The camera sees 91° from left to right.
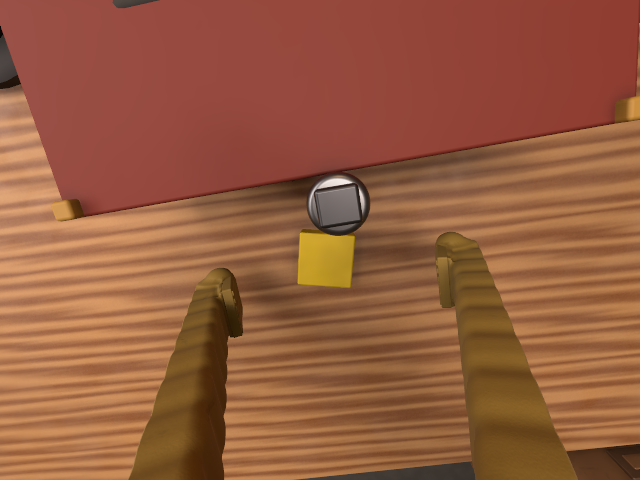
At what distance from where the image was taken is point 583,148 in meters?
0.274

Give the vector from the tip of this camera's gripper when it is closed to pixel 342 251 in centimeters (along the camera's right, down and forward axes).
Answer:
(0.9, -1.6, 5.2)

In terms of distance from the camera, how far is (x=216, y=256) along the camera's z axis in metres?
0.309

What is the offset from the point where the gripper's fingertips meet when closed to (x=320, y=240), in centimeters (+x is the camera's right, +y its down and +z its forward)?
(-1.1, -2.6, 5.1)

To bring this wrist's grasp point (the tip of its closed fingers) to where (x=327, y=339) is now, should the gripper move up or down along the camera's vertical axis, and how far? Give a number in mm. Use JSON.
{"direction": "down", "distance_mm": 75}

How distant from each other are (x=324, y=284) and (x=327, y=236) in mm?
45

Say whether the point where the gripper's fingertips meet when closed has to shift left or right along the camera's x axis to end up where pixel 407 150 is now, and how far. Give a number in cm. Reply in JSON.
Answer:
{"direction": "right", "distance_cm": 3.0}

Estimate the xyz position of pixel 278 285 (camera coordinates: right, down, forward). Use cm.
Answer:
(-4.1, 4.5, 31.3)

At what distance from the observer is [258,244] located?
0.999ft

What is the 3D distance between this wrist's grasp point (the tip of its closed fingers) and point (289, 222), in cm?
8.9

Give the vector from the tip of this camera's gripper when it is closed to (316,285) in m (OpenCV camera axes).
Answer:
(-0.014, 0.016, 0.061)

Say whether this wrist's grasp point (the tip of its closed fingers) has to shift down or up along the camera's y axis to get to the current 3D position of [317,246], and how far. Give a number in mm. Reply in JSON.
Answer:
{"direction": "up", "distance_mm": 21}

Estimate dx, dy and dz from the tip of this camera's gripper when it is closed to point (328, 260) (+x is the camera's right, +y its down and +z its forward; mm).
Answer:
(-3, -8, 55)

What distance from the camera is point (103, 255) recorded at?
31.3cm

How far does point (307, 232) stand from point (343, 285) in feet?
0.194

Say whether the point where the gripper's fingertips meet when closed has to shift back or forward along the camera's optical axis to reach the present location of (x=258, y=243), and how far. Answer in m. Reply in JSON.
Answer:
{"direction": "forward", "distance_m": 0.072}

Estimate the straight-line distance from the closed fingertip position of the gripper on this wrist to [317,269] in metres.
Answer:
0.059

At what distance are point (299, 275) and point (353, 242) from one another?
0.058 m

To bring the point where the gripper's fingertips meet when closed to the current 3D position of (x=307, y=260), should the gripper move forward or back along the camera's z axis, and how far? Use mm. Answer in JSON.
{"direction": "forward", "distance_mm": 55}

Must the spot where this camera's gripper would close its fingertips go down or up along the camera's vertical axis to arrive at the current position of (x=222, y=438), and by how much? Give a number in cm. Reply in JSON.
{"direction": "down", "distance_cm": 4.3}
